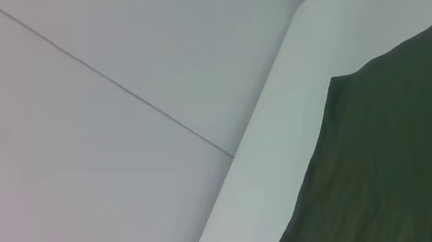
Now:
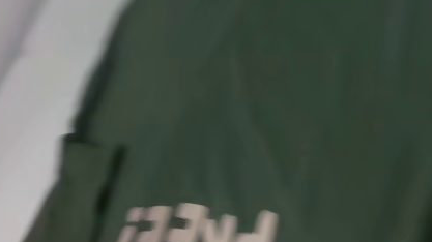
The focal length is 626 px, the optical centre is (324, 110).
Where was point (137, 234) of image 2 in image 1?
out of view
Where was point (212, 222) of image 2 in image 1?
out of view
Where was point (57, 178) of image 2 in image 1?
out of view
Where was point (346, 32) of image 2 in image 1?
out of view
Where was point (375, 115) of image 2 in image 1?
out of view
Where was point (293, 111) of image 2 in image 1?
out of view
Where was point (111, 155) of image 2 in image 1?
out of view
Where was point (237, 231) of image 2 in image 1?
out of view
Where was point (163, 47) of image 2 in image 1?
out of view
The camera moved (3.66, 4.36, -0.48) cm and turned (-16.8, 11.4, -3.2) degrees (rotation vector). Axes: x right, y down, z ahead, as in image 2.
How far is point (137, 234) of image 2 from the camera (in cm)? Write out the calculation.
Same point in image 1: out of view, so can't triangulate
Estimated depth: about 49.6 cm
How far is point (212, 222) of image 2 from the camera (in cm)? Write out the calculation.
Same point in image 1: out of view, so can't triangulate
Estimated depth: about 44.3 cm
